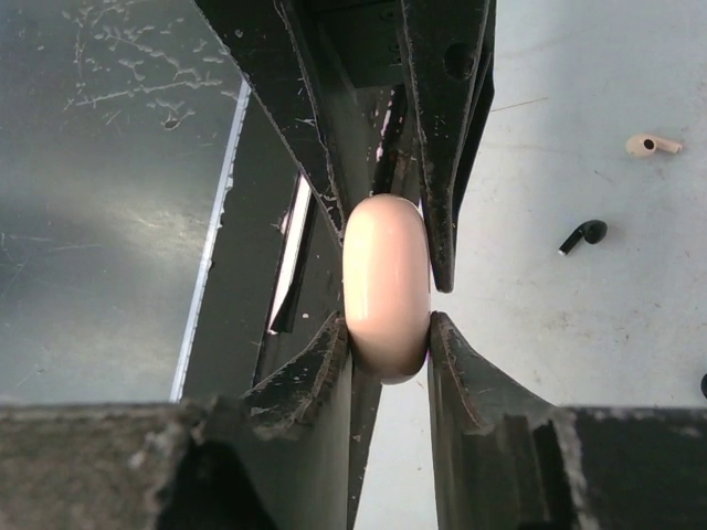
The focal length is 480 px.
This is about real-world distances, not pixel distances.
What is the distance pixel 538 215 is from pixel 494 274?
4.8 cm

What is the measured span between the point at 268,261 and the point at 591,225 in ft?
0.73

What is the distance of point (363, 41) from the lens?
14.6 cm

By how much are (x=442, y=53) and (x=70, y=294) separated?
1.365ft

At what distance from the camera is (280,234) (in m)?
0.36

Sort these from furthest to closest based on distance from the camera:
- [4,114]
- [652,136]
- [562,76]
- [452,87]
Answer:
[4,114]
[562,76]
[652,136]
[452,87]

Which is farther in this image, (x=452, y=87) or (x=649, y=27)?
(x=649, y=27)

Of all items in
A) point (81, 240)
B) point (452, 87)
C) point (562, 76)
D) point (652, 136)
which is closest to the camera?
point (452, 87)

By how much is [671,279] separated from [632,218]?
0.04 meters

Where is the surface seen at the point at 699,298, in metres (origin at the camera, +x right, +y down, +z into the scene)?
(0.205, 0.020, 0.264)

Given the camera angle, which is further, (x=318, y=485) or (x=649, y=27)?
(x=649, y=27)

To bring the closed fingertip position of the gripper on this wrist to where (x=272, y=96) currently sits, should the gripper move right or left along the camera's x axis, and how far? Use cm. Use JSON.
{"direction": "left", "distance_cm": 3.3}

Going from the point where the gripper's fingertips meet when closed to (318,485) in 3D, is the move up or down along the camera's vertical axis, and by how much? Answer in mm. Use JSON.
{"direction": "down", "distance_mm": 17}

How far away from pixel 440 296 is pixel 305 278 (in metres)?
0.10

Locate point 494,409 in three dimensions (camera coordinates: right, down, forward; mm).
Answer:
(22, 23, 74)

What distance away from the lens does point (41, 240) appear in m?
0.44

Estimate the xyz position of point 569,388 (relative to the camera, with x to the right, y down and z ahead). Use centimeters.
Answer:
(13.4, 7.6, 28.3)

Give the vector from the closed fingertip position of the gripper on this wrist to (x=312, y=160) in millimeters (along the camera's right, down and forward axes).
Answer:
(-23, -48, -12)

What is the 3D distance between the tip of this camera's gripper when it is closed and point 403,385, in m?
0.18

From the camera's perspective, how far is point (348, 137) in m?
0.15

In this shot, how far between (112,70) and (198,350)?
0.876 feet

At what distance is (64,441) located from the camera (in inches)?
1.39

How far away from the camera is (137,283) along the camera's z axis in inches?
15.77

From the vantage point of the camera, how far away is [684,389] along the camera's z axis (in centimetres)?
26.1

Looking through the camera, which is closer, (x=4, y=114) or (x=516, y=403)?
(x=516, y=403)

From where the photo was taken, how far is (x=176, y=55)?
417mm

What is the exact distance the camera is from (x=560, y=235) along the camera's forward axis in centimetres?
29.5
